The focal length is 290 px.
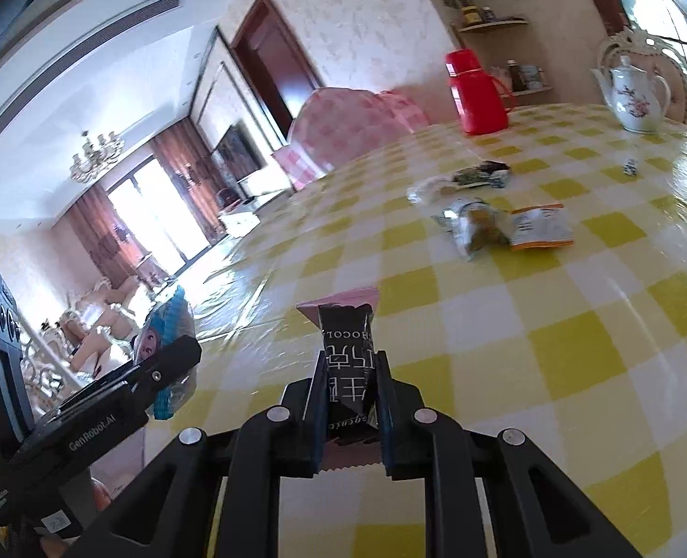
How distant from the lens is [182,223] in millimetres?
4603

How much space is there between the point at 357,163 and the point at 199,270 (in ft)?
13.060

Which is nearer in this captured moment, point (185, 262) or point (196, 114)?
point (196, 114)

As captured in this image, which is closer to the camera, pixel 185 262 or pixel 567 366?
pixel 567 366

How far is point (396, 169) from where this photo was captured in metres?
0.622

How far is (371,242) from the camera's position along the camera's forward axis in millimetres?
371

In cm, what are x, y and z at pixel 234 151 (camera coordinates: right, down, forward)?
(-151.6, -176.5, 348.4)

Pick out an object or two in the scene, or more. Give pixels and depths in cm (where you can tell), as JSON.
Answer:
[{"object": "pink wrapper", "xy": [340, 299]}, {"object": "red plastic thermos jug", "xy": [477, 92], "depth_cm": 54.2}, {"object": "white floral porcelain teapot", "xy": [635, 97]}]

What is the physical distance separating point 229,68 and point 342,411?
10.870 ft

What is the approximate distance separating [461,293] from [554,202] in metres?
0.181

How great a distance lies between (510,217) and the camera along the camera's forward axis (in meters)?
0.250

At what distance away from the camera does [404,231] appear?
0.355 meters

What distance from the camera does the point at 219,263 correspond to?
2.151ft

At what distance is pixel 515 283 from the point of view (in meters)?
0.201

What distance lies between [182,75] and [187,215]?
267.7 cm

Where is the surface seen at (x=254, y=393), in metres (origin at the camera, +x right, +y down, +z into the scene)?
(-0.082, 0.104, 0.237)

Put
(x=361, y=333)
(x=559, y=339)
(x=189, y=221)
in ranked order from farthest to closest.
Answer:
1. (x=189, y=221)
2. (x=559, y=339)
3. (x=361, y=333)

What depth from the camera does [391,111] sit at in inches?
50.04
